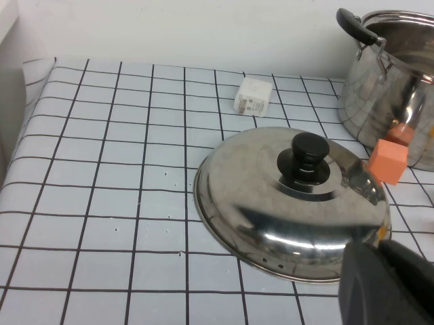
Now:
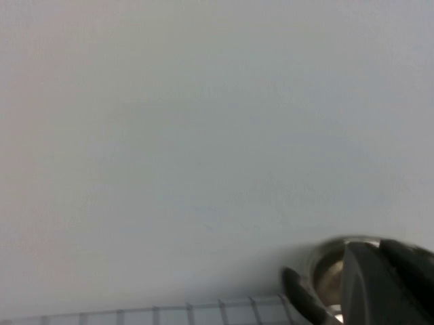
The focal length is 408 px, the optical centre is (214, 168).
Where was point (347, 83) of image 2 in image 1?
out of view
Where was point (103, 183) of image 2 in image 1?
out of view
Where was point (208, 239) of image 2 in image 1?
out of view
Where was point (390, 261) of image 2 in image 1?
on the gripper
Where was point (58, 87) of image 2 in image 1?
out of view
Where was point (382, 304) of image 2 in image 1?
on the gripper
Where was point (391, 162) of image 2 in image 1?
out of view
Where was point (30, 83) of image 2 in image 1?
out of view
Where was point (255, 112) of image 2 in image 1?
out of view
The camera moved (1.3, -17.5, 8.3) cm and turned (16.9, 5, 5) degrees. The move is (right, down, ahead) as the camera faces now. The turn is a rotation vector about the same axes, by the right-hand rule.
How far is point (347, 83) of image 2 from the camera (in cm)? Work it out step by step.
Same point in image 1: out of view, so can't triangulate
Estimated depth ≈ 49.4 cm
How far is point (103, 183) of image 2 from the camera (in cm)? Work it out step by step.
Same point in image 1: out of view, so can't triangulate
Estimated depth ≈ 50.7 cm
